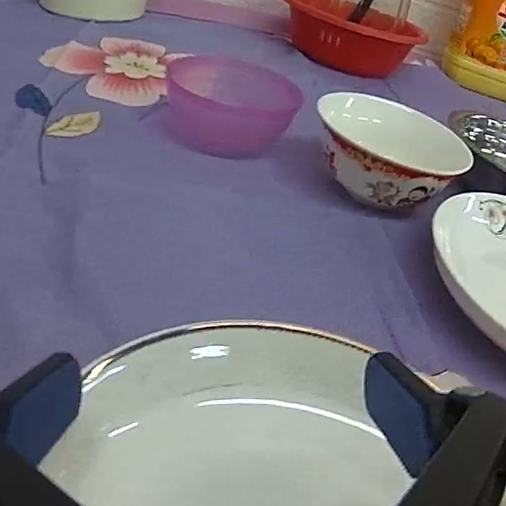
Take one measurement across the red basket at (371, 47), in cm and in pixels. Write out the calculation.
Actual size: about 14.0 cm
Opposite edges: (291, 17), (406, 57)
Apparent size = sqrt((406 - 291)^2 + (57 - 17)^2) = 122 px
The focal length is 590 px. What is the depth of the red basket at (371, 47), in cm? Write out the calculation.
Depth = focal length * actual size / apparent size = 590 * 14.0 / 122 = 67.7 cm
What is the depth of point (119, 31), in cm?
58.9
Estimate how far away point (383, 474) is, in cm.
19.3
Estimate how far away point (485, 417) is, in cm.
9.0
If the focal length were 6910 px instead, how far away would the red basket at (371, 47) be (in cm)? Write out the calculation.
Depth = focal length * actual size / apparent size = 6910 * 14.0 / 122 = 793.0 cm
